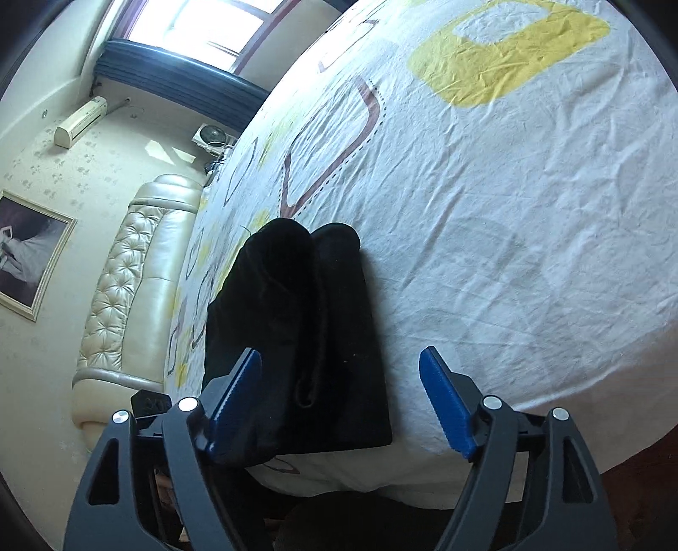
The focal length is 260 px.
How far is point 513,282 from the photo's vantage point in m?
0.11

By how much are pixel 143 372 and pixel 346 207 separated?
1298mm

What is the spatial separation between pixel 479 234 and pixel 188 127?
3211mm

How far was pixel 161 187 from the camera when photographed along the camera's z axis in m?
1.50

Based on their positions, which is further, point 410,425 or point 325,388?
point 325,388

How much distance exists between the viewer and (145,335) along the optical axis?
104.6 cm

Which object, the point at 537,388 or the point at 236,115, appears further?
the point at 236,115

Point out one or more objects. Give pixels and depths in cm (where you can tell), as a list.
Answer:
- pants (305, 321): 17.9 cm
- window (203, 25)

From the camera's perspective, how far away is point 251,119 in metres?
2.38

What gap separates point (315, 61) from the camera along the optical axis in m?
0.64

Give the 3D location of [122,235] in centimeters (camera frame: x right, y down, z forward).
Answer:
(-143.4, -31.7, 122.9)

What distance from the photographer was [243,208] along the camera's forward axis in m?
0.58

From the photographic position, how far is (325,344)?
0.17 meters

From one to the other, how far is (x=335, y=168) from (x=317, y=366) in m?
0.23

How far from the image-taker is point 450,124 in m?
0.17

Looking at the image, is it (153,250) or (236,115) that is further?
(236,115)

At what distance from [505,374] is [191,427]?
131 millimetres

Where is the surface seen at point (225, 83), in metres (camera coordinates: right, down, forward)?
(-1.233, -2.132, 1.945)
